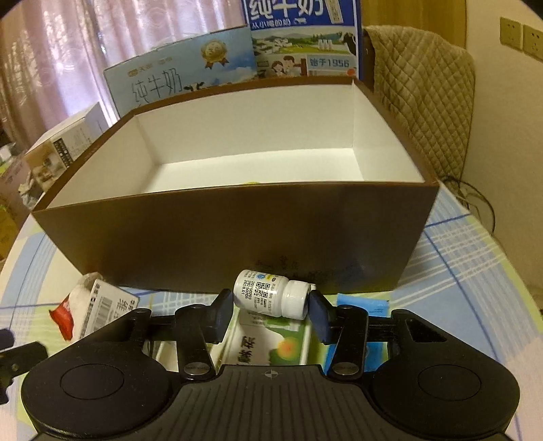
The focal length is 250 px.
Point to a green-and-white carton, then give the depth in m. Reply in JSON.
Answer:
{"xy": [272, 343], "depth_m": 0.159}

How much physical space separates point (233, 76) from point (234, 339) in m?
0.430

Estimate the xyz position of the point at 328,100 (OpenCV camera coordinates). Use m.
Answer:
(0.077, -0.182, 0.303)

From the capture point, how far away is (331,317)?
95 millimetres

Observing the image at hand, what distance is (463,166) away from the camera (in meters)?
0.664

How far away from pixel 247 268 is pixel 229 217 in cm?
5.3

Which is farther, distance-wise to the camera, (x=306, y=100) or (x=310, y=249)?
(x=306, y=100)

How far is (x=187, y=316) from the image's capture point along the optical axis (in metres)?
0.087

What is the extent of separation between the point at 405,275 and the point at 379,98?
0.483 m

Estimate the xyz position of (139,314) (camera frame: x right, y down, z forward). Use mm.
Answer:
(-49, 29, 82)

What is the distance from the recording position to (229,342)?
16.6 centimetres

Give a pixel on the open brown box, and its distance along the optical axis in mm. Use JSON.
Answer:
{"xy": [238, 231], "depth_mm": 157}

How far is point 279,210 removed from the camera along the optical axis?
0.464ft

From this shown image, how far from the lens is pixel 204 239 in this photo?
0.165 meters

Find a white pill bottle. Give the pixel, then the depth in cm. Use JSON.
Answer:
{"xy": [268, 297], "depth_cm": 13.6}

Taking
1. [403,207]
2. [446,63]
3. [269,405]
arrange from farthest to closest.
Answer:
1. [446,63]
2. [403,207]
3. [269,405]

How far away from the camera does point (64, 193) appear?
207 mm

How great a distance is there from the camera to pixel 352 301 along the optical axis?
0.657 ft

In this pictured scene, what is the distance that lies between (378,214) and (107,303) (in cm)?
19.4

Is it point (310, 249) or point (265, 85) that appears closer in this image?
point (310, 249)
